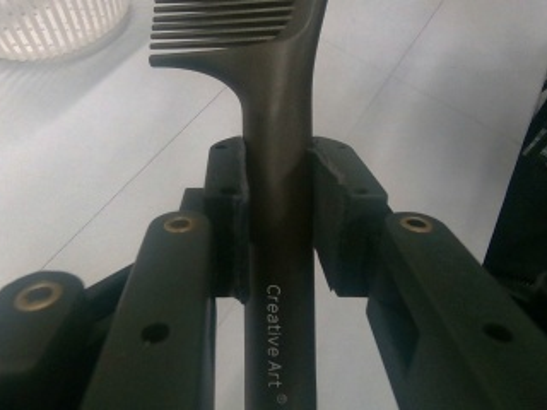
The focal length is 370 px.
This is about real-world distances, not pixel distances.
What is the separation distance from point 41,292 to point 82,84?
229 millimetres

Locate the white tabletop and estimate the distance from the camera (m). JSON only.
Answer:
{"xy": [19, 171], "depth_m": 0.210}

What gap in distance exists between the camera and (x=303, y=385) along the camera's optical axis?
0.09 m

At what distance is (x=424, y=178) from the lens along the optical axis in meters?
0.25

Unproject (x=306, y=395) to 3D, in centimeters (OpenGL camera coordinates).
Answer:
(0.8, -4.9, -9.5)

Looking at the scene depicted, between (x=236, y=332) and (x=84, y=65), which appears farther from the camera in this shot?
(x=84, y=65)

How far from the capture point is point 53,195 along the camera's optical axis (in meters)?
0.21

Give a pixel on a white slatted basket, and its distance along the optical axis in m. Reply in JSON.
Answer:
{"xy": [33, 26], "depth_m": 0.220}

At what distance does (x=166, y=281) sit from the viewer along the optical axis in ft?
0.20

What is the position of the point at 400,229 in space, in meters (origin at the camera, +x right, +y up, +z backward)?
(0.026, -0.005, -0.078)

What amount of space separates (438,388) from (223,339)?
0.466ft

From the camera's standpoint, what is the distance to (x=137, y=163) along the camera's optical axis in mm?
224

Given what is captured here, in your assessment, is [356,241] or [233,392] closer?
[356,241]

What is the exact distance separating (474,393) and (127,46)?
29.4 centimetres

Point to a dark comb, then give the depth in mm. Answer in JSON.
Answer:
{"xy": [279, 111], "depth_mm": 96}

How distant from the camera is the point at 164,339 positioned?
55 mm

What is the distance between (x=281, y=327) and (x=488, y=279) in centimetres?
4.9

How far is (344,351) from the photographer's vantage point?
0.19 metres

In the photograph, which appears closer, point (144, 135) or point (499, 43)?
point (144, 135)

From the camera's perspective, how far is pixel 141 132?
23.5cm
